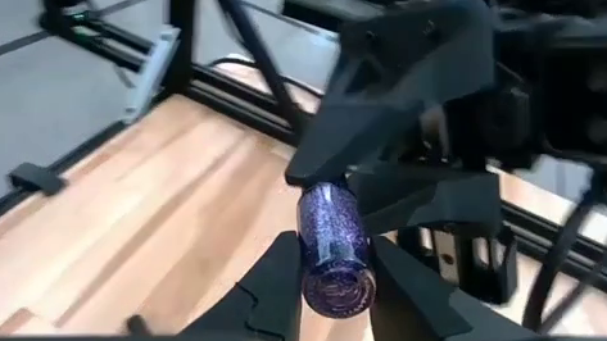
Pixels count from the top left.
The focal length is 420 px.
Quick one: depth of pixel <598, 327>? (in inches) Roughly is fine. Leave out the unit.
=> 20
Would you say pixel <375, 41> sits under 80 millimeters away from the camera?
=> no
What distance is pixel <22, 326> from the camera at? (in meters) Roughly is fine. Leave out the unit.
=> 0.36
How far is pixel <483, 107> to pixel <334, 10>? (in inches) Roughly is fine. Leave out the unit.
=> 31
